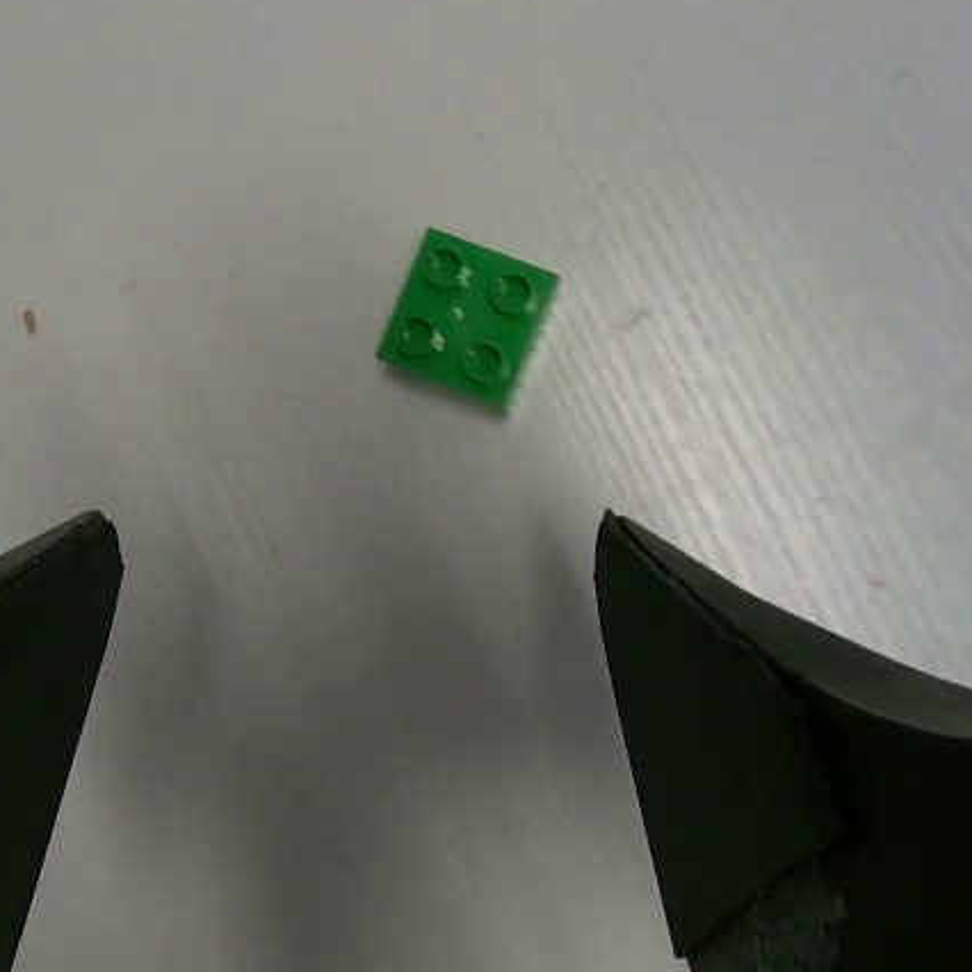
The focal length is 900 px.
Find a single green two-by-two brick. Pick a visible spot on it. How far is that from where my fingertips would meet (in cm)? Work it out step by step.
Where the fingertips would meet: pixel (355, 537), depth ≈ 14.9 cm
Single green two-by-two brick: pixel (466, 318), depth ≈ 20.0 cm
Ahead = object depth - fingertip depth = 20.0 - 14.9 = 5.1 cm
Right of the fingertips ≈ 2.3 cm
Down from the fingertips ≈ -4.3 cm
Total distance = √(ahead² + right² + down²) = √(5.1² + 2.3² + (-4.3)²) = 7.1 cm
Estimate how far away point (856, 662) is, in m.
0.09
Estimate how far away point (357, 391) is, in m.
0.22
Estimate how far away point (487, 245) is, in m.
0.21
